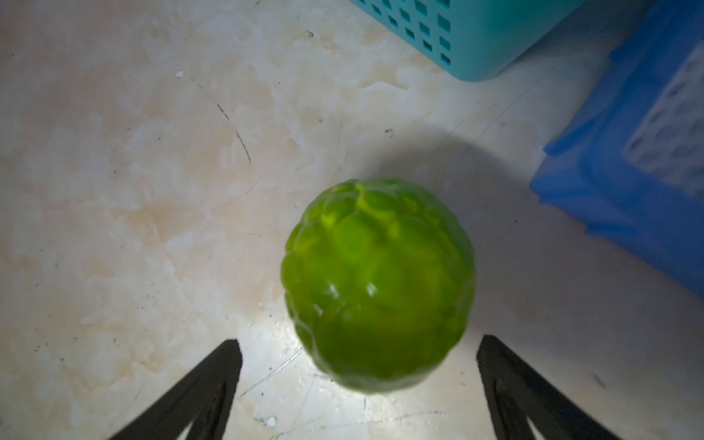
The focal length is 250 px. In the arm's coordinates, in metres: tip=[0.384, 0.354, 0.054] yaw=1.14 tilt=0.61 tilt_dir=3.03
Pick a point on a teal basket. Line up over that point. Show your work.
Teal basket: pixel (473, 35)
Going straight down, the gripper lands at: (355, 356)
Error right in the picture ≈ 0.044 m
Error up in the picture ≈ 0.113 m
Picture right, in the arm's axes = (cos(yaw), sin(yaw)) = (cos(1.14), sin(1.14)) = (0.418, 0.909)
Picture up, in the arm's axes = (-sin(yaw), cos(yaw)) = (-0.909, 0.418)
Move = error right · picture right + error up · picture up = 0.044 · (0.418, 0.909) + 0.113 · (-0.909, 0.418) = (-0.084, 0.087) m
Target = tip + move = (0.384, 0.354) + (-0.084, 0.087) = (0.300, 0.441) m
Distance to move = √((-0.084)² + 0.087²) = 0.121 m
Already lined up (within 0.02 m)? 0.121 ≥ 0.02, so no
